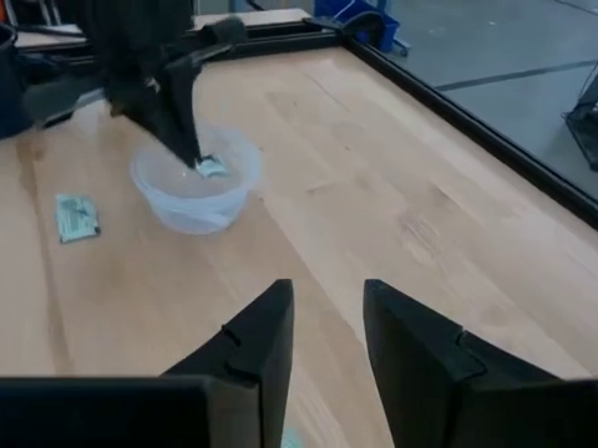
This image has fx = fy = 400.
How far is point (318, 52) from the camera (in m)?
0.656
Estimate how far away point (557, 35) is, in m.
3.598
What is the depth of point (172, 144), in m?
0.321
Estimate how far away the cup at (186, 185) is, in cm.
34.0
